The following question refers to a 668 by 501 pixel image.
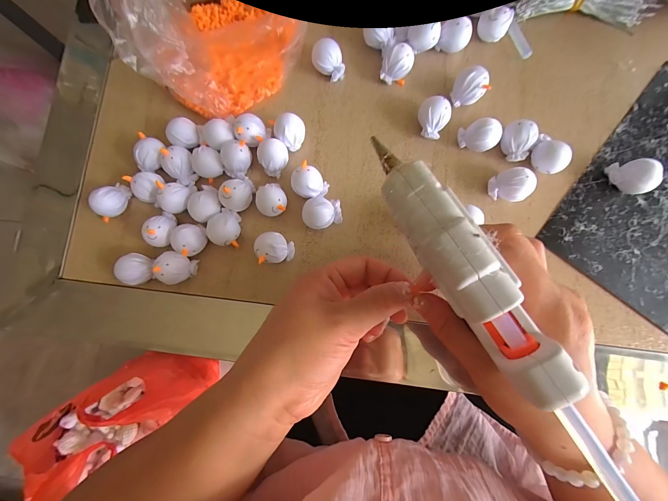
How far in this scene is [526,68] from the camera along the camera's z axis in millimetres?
260

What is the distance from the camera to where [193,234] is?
0.234 metres

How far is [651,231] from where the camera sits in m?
0.235

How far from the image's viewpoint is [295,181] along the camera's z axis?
9.24 inches

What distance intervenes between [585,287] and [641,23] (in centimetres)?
24.7

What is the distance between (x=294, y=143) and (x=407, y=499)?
25.6 centimetres

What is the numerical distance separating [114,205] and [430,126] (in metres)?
0.272

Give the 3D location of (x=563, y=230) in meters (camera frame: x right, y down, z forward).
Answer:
(0.189, -0.016, 0.238)

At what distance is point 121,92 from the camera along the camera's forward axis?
0.899ft

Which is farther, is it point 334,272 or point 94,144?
point 94,144

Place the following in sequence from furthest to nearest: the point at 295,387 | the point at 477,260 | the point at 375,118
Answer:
the point at 375,118, the point at 295,387, the point at 477,260

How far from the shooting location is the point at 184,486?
5.99 inches

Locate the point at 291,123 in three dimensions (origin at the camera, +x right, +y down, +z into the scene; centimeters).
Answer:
(-3.5, -10.4, 23.8)

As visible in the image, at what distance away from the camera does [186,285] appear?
0.250 meters

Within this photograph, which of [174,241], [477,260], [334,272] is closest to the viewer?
[477,260]

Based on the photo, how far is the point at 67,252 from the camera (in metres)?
0.258

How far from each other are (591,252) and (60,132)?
0.478 metres

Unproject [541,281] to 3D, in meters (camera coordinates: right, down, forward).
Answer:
(0.097, 0.015, 0.136)

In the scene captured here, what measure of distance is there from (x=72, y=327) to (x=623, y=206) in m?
0.486

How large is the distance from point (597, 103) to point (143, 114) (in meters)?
0.412

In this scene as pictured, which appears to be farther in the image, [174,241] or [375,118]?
[375,118]

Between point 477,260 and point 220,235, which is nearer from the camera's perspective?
point 477,260

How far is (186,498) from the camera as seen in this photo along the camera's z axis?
0.510ft
